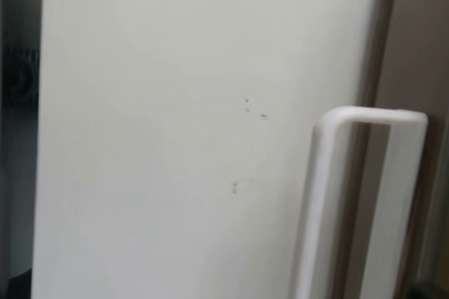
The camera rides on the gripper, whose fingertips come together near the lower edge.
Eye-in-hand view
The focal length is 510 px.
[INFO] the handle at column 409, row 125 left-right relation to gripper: right
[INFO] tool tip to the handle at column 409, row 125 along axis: 68 millimeters
